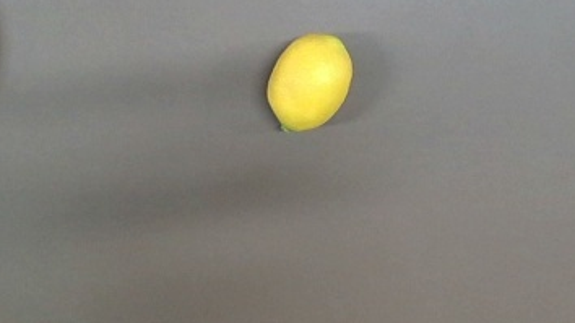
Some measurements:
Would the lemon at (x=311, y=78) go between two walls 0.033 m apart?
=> No.
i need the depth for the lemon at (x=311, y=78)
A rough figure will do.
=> 0.49 m.
